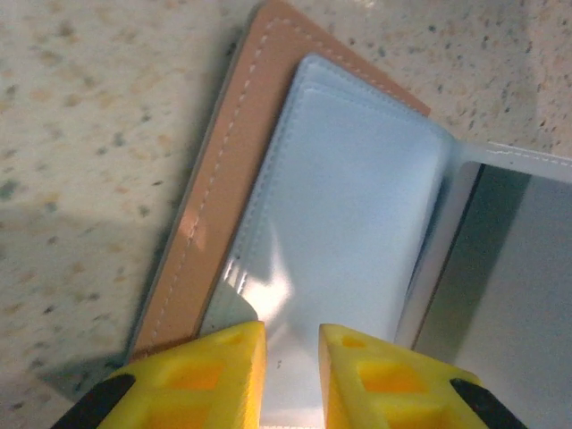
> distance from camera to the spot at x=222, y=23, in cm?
7.1
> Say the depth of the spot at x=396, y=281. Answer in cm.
11.1
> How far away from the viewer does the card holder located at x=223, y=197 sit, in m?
0.078
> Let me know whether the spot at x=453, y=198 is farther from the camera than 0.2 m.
no
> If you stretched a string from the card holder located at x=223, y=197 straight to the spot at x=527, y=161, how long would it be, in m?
0.090
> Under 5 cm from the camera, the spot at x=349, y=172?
no
